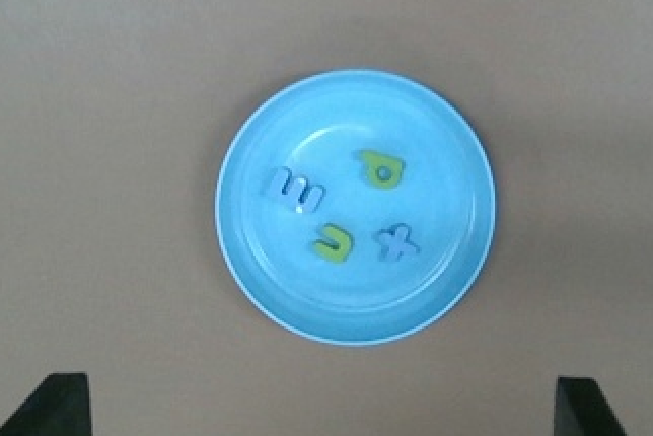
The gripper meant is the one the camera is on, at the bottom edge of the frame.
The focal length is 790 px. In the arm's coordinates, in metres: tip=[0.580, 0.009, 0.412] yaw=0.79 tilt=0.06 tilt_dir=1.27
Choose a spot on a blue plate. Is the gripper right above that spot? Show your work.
Blue plate: pixel (353, 187)
Going straight down, the gripper lands at: (330, 174)
Error right in the picture ≈ 0.017 m
Error up in the picture ≈ -0.010 m
Picture right, in the arm's axes = (cos(yaw), sin(yaw)) = (cos(0.79), sin(0.79)) = (0.704, 0.710)
Picture up, in the arm's axes = (-sin(yaw), cos(yaw)) = (-0.710, 0.704)
Move = error right · picture right + error up · picture up = 0.017 · (0.704, 0.710) + (-0.010) · (-0.710, 0.704) = (0.019, 0.005) m
Target = tip + move = (0.580, 0.009) + (0.019, 0.005) = (0.599, 0.014) m
Distance to move = √(0.019² + 0.005²) = 0.01965 m
Lined up (within 0.02 m)? 0.01965 < 0.02, so yes
